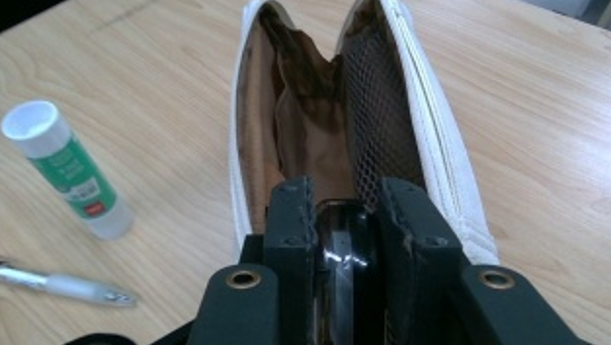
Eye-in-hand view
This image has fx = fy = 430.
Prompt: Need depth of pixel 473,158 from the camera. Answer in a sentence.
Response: From the viewpoint of this photo, pixel 473,158 is 291 millimeters away.

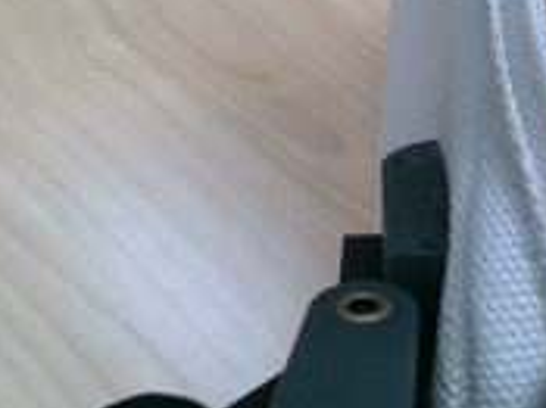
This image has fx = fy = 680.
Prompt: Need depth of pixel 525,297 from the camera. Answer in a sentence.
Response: From the viewpoint of this photo, pixel 525,297 is 72 millimeters away.

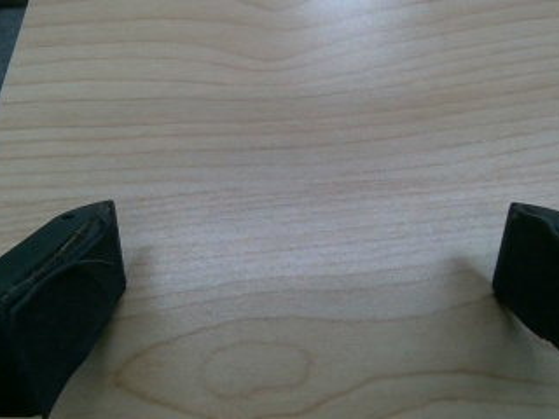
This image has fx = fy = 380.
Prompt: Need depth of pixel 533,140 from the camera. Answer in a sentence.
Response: From the viewpoint of this photo, pixel 533,140 is 115 millimeters away.

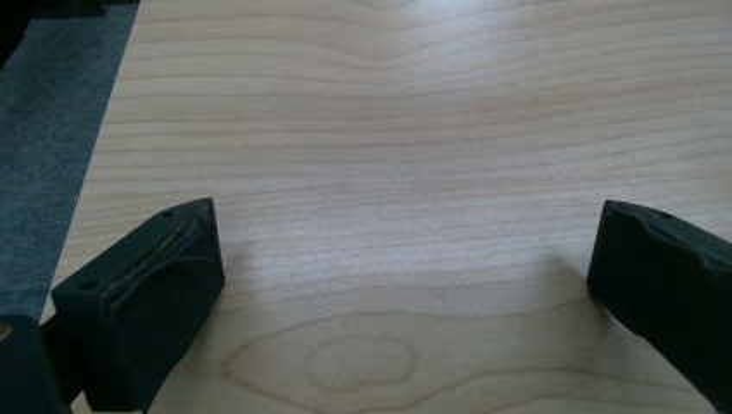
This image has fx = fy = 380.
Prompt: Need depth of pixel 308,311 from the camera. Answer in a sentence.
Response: From the viewpoint of this photo, pixel 308,311 is 93 millimeters away.

